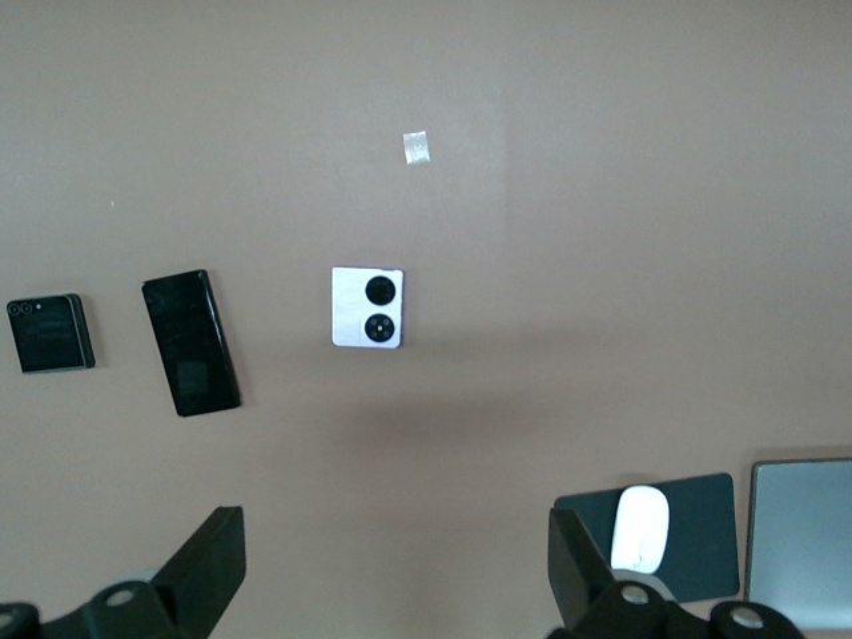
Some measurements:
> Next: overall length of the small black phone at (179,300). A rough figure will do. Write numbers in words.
Fifteen centimetres
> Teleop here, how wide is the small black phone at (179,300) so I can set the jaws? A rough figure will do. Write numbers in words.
Seven centimetres
